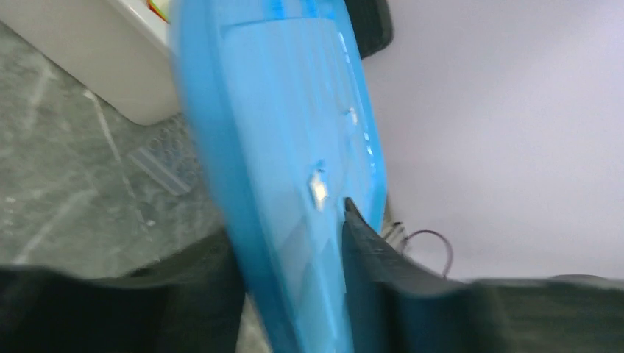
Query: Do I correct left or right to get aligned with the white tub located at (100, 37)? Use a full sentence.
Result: In this image, the white tub located at (100, 37) sits on the gripper's left.
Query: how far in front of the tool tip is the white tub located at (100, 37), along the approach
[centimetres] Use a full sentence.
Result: To be level with the white tub located at (100, 37), the gripper must still advance 18.4 cm.
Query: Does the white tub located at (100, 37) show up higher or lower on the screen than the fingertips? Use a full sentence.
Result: In the 2D image, the white tub located at (100, 37) appears higher than the fingertips.
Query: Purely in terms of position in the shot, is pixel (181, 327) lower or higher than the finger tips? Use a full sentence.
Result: Pixel (181, 327) is lower in the shot.
